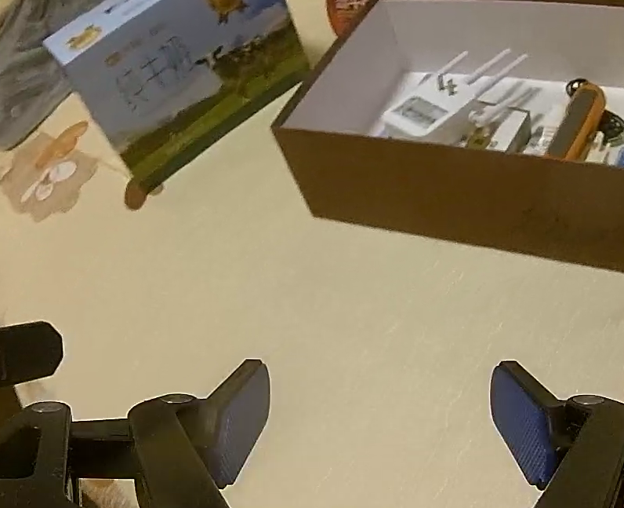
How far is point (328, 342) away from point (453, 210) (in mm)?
153

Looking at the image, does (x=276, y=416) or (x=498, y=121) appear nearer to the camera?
(x=276, y=416)

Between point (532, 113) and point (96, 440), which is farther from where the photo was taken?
point (532, 113)

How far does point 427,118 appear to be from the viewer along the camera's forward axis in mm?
520

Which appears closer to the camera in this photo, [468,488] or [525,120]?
[468,488]

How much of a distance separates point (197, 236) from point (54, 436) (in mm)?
563

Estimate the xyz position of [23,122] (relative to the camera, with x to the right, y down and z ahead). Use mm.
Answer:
(-552, -239, 1000)

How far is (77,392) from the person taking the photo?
55.7 cm

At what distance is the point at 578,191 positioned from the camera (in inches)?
15.40

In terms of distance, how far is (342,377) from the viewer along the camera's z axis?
1.552ft

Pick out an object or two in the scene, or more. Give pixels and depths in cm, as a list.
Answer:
- brown cardboard box (484, 208): 45.9 cm
- blue milk carton box (182, 59): 65.2 cm

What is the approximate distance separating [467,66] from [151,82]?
1.212 ft

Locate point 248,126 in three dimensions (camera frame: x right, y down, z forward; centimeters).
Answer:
(-8.2, -16.1, 73.3)

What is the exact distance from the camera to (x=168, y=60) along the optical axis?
0.643m

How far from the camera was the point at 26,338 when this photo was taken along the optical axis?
18.2 cm

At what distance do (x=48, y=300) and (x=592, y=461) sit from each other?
27.24 inches

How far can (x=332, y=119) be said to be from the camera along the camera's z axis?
1.943ft

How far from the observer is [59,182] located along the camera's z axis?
2.687ft
